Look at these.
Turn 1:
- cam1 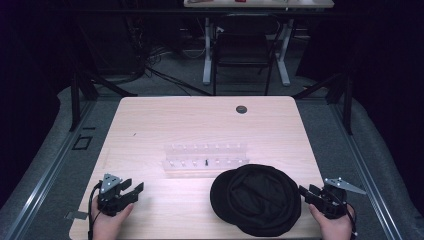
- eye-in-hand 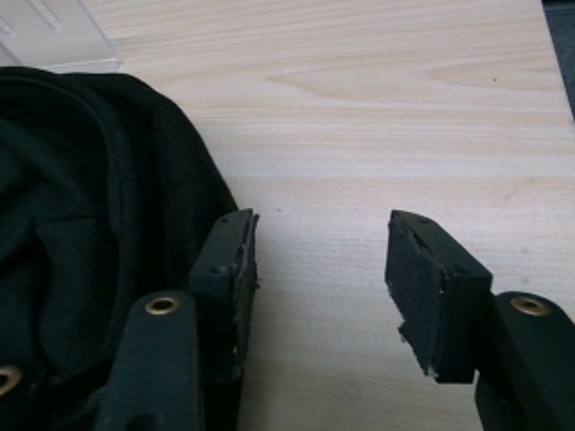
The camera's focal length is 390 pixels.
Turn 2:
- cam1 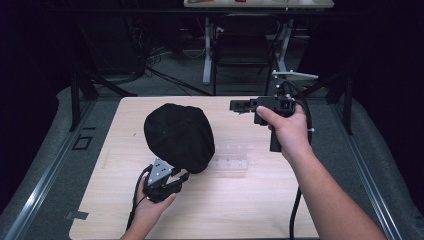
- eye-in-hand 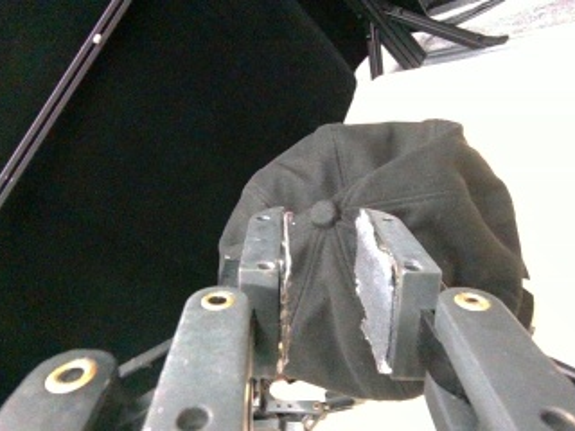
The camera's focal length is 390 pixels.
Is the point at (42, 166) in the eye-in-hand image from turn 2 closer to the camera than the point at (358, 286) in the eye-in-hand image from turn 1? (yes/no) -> No.
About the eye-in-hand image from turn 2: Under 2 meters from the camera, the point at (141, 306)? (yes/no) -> Yes.
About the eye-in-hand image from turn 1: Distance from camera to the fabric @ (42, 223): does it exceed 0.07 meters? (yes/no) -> Yes.
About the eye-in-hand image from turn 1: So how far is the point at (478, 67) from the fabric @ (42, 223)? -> Roughly 0.204 meters.
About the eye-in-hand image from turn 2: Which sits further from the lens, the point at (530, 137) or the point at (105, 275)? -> The point at (105, 275).
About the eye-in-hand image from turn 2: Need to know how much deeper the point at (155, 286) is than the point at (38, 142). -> Roughly 0.291 meters.
